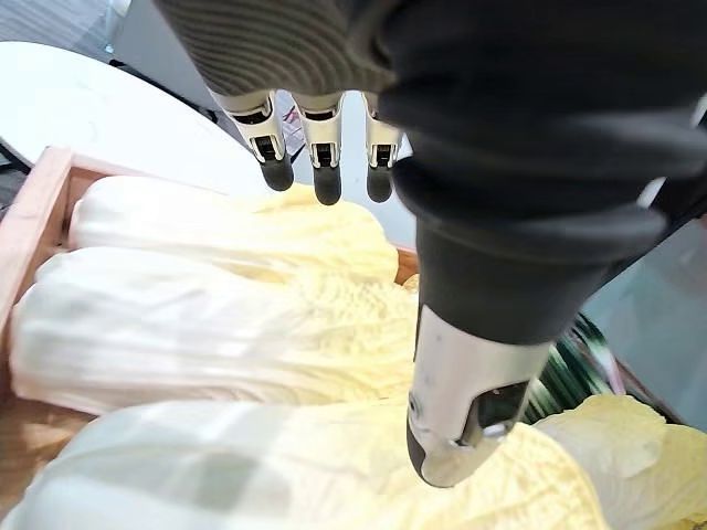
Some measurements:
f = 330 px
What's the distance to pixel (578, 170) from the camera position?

Around 4.6 centimetres

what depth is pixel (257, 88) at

Around 8.7 centimetres

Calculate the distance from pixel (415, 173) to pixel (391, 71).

Around 2.0 centimetres

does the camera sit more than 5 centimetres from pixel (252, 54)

Yep

